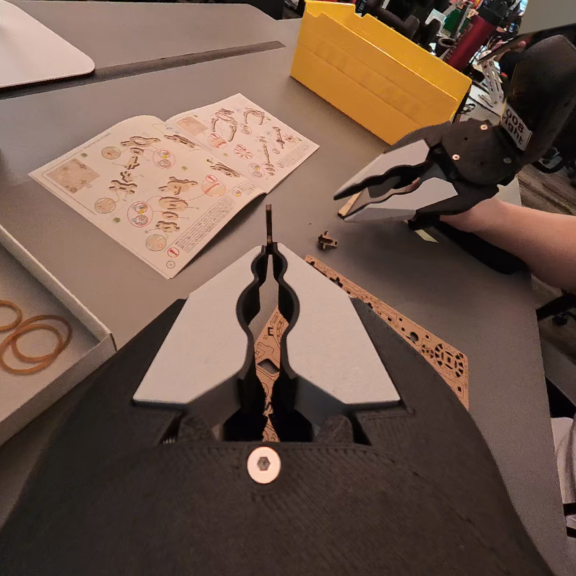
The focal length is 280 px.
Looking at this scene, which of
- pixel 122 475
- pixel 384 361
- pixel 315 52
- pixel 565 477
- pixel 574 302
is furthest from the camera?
pixel 574 302

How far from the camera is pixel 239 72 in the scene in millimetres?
423

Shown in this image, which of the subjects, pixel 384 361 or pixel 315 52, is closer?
pixel 384 361

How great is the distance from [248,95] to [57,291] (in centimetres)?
38.4

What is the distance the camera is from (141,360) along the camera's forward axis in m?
0.074

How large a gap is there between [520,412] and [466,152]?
243 millimetres

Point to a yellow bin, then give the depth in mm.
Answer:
(371, 72), 422 mm

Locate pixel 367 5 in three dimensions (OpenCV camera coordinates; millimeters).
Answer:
(245, -896, 842)

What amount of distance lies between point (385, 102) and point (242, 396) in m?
0.519

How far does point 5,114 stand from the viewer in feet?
0.716

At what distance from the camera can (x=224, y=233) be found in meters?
0.246

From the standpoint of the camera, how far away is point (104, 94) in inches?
11.00

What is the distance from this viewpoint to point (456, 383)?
0.259 metres

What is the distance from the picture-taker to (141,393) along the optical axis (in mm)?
66

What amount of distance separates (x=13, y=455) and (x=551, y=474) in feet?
1.214

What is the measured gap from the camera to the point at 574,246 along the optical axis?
35.2cm

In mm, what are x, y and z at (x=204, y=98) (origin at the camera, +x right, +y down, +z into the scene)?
(-112, -251, 347)

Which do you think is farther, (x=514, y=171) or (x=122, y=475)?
(x=514, y=171)
